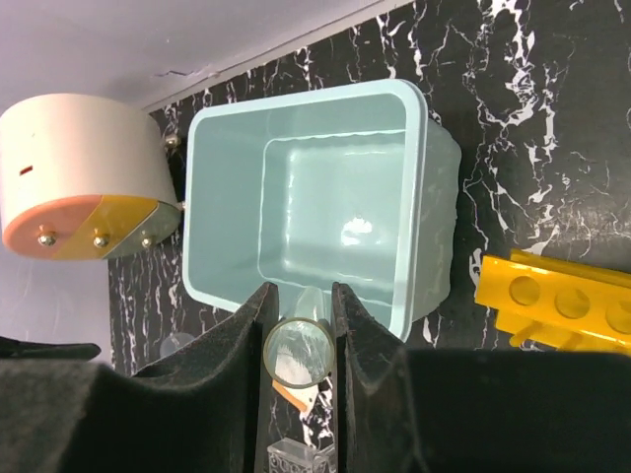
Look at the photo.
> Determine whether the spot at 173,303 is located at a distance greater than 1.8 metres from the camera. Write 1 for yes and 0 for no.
0
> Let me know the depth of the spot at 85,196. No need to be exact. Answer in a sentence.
The spot at 85,196 sits about 0.56 metres away.
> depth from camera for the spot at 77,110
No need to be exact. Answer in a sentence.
It's roughly 0.60 metres from the lens.
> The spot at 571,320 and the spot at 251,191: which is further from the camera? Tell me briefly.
Looks like the spot at 251,191.
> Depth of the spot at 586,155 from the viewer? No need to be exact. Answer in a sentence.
The camera is 0.36 metres from the spot at 586,155.
